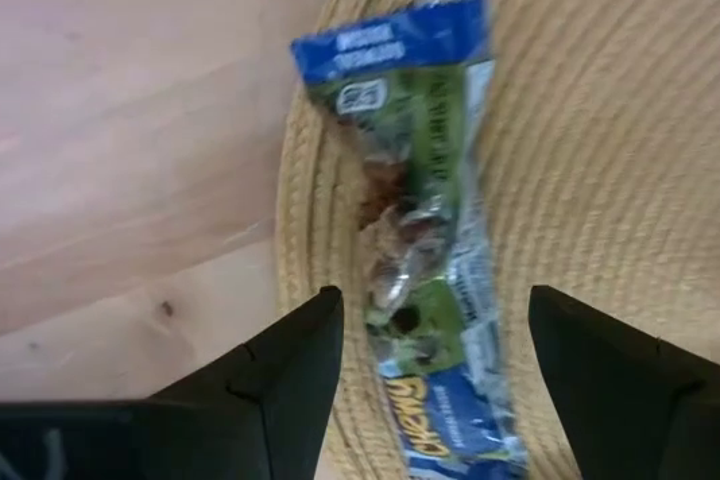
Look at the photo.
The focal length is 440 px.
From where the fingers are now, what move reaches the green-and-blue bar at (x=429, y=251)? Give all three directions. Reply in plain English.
0.5 cm left, 1.5 cm up and 0.0 cm forward from the fingertips.

